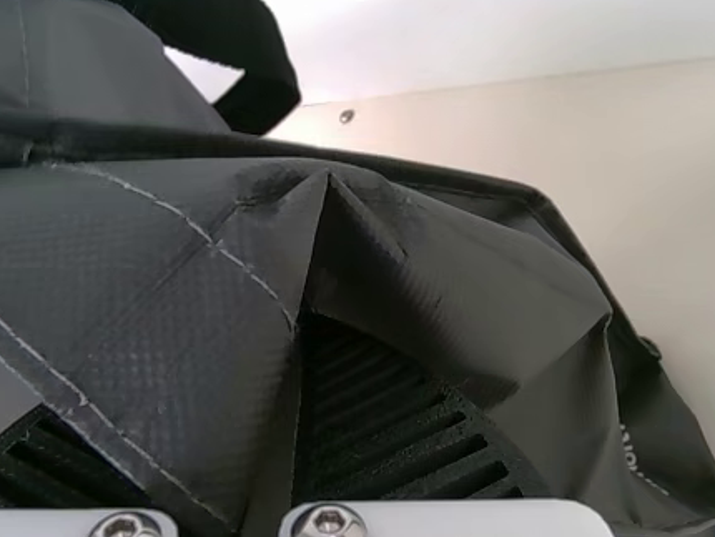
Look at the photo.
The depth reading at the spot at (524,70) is 20.1 in.
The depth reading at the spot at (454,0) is 18.2 in.
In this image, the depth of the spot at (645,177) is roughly 16.8 in.
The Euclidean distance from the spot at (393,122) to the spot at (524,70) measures 5.0 in.
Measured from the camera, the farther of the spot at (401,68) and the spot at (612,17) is the spot at (401,68).
